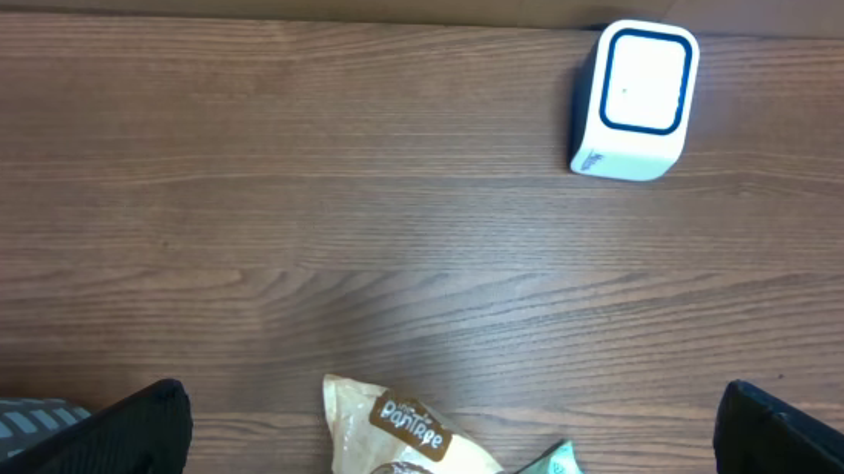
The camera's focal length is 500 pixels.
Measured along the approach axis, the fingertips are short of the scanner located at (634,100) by 36.4 cm.
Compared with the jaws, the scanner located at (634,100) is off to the right.
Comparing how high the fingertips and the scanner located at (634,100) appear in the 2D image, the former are lower.
